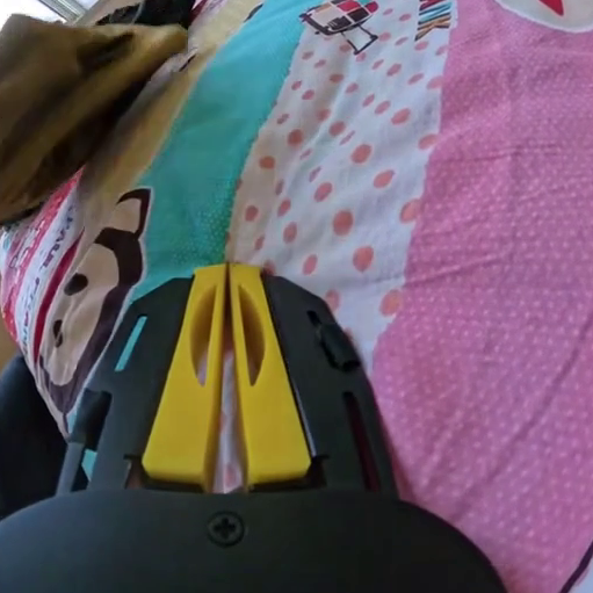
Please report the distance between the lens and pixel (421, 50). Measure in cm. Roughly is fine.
14 centimetres.
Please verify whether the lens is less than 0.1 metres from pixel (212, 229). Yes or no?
No.
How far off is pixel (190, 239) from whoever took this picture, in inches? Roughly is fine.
7 inches.
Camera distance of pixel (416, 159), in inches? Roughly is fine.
5 inches.
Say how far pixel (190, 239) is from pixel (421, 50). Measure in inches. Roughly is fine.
7 inches.
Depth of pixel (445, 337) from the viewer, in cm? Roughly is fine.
9 centimetres.
